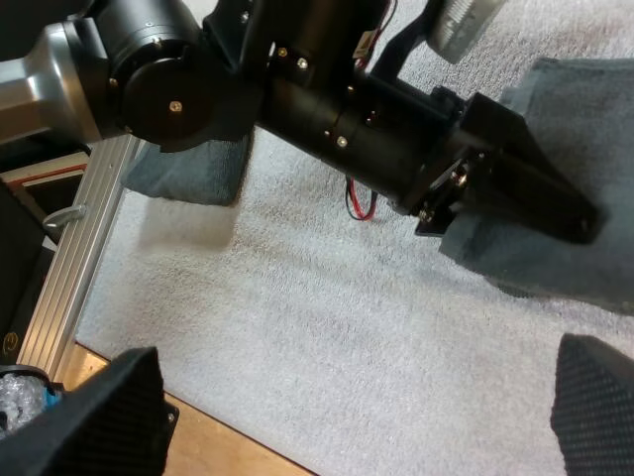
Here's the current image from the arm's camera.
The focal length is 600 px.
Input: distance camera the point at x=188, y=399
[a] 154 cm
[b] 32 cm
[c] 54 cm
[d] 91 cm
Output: c
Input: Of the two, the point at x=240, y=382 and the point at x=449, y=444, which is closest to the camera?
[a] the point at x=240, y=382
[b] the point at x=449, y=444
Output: b
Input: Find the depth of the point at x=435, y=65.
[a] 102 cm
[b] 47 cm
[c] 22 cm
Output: b
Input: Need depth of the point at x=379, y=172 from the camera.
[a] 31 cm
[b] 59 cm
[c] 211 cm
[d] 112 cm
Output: a
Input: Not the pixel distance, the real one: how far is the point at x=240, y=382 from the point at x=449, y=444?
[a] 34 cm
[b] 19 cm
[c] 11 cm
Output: b
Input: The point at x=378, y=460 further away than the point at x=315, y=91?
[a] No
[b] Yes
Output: b
